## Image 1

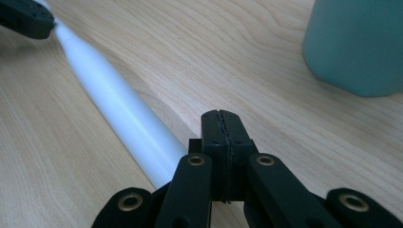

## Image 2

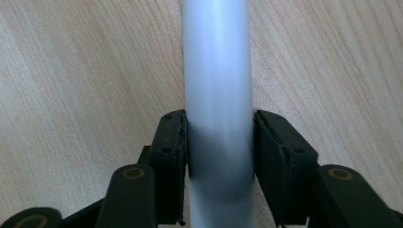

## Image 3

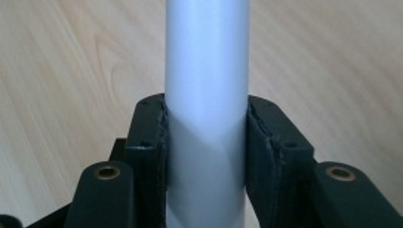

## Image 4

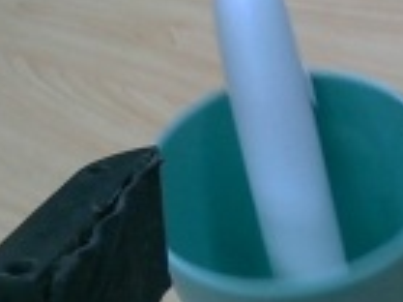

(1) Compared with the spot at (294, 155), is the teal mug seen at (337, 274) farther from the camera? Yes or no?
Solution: no
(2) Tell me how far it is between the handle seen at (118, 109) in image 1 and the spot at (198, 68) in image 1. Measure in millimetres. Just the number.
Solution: 63
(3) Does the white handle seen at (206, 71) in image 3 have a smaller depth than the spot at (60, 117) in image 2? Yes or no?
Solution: yes
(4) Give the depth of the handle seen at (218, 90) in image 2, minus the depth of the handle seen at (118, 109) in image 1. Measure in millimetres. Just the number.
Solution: -42
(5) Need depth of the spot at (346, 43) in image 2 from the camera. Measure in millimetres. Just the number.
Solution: 107
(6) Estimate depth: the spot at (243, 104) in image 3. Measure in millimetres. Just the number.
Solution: 93
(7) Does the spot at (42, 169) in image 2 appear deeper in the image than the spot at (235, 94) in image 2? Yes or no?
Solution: yes
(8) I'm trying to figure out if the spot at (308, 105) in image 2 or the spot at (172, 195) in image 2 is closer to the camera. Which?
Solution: spot at (172, 195) in image 2
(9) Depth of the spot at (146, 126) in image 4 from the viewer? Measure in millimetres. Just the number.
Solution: 369
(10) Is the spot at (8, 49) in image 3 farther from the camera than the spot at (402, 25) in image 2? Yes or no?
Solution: yes
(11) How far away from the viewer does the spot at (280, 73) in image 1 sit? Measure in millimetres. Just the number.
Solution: 143
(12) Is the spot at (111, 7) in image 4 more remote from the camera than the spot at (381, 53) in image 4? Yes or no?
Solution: yes
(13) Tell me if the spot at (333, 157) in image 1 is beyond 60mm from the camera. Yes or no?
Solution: yes
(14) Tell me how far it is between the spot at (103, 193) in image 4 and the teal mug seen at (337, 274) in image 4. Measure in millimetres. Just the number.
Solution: 80
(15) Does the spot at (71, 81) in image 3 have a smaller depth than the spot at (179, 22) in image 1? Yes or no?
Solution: no
